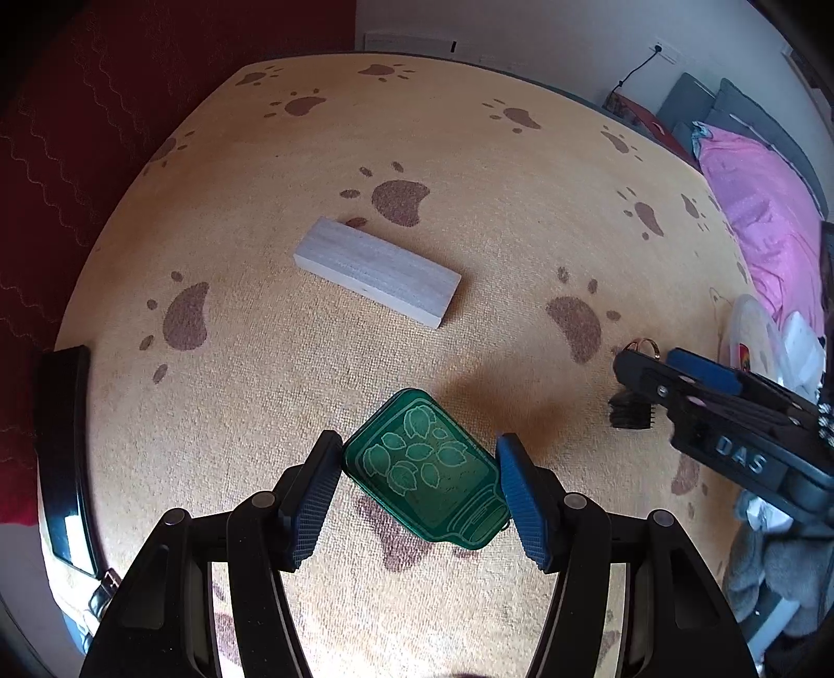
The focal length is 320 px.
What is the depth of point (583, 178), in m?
0.237
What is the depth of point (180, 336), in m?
0.153
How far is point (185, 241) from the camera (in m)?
0.172
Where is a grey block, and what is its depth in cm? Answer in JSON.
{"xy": [348, 257], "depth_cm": 16.4}
